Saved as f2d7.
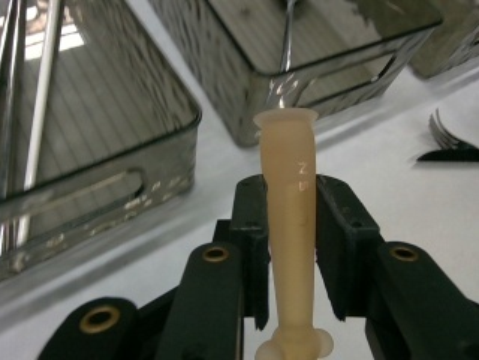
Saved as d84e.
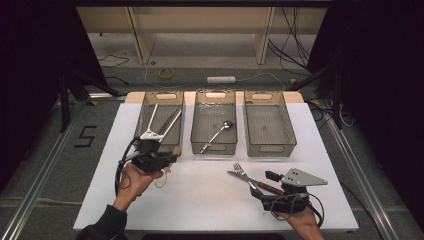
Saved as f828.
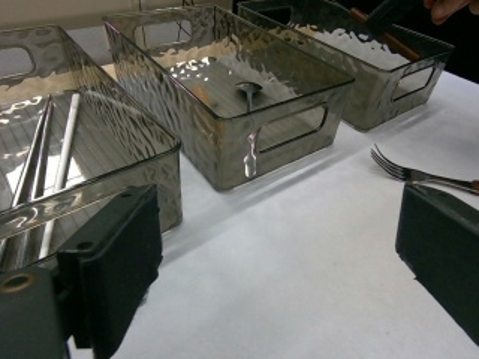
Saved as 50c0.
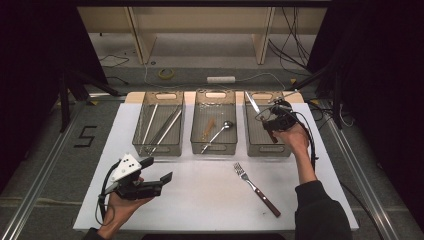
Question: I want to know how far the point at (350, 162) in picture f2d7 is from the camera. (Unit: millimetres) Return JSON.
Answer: {"value_mm": 244}

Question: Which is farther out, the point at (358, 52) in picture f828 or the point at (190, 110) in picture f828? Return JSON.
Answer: {"value": "point at (358, 52) in picture f828"}

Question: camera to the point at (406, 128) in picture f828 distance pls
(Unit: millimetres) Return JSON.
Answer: {"value_mm": 389}

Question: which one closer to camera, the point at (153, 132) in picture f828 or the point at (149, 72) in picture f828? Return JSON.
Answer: {"value": "point at (153, 132) in picture f828"}

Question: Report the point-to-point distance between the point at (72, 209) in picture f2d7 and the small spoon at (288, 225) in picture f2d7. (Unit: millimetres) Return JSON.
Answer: {"value_mm": 162}

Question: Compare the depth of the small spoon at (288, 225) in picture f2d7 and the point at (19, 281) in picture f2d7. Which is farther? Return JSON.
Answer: {"value": "point at (19, 281) in picture f2d7"}

